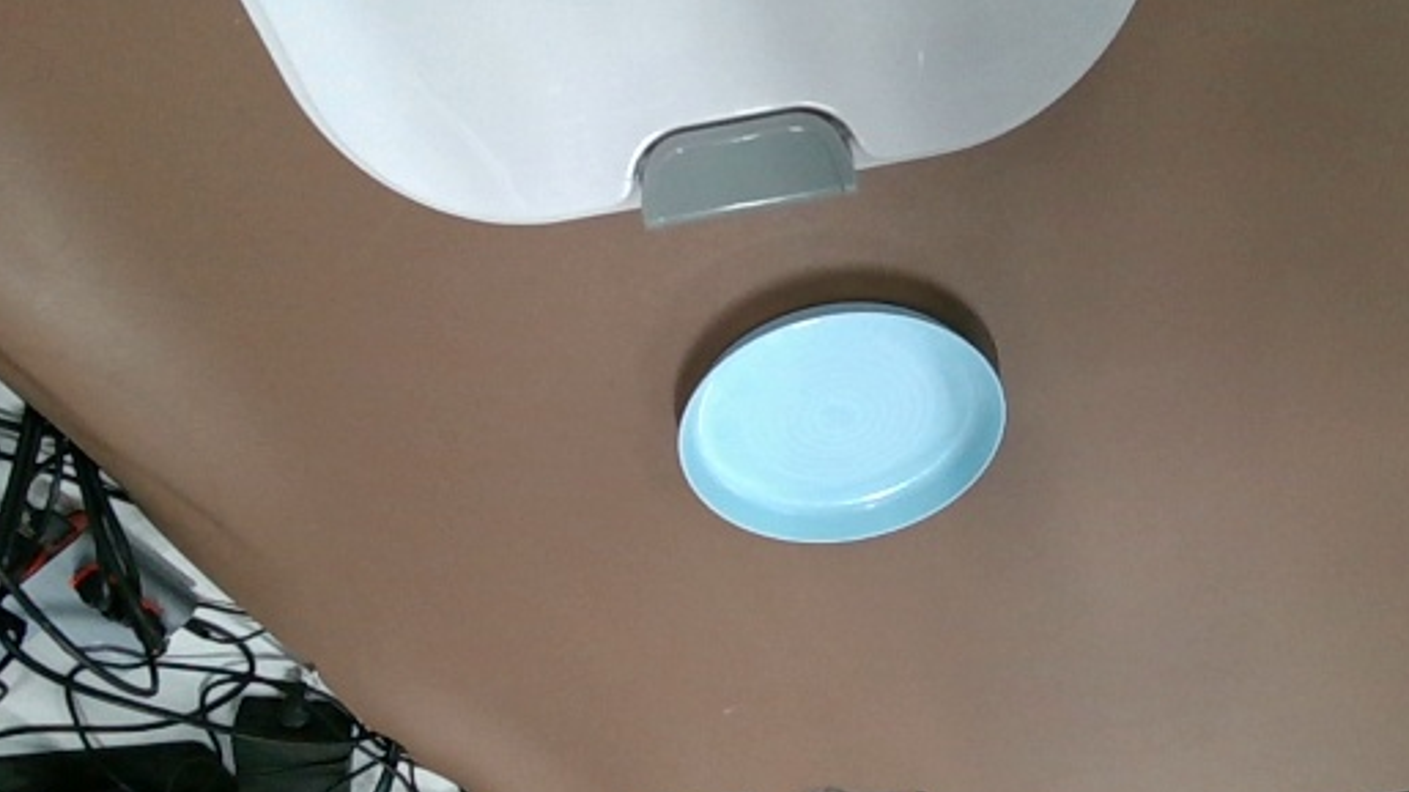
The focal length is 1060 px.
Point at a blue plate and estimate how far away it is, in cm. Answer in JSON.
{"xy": [848, 420], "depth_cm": 61.3}
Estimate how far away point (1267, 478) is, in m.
0.711
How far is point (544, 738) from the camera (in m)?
0.878
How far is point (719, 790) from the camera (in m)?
0.988
